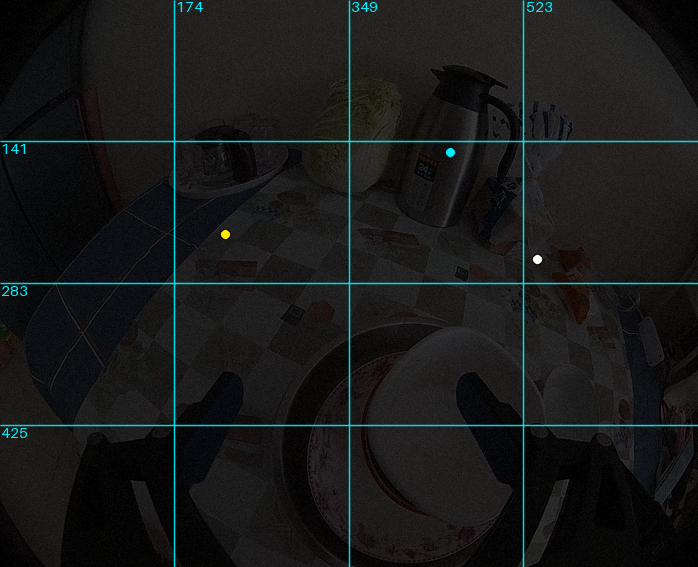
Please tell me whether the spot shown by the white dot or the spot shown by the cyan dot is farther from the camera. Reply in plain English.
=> The spot shown by the white dot is farther.
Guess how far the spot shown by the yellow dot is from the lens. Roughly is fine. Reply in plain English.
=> Estimated at 37 cm.
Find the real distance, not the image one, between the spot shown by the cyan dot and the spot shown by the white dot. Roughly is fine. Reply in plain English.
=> Straight line: 28 cm.
